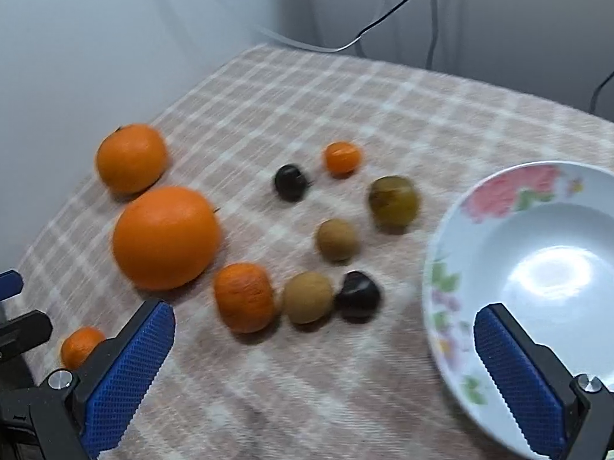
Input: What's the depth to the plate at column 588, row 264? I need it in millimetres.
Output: 172 mm.
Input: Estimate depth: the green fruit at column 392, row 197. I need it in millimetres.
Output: 216 mm.
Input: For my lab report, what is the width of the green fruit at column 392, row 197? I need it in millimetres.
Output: 32 mm.
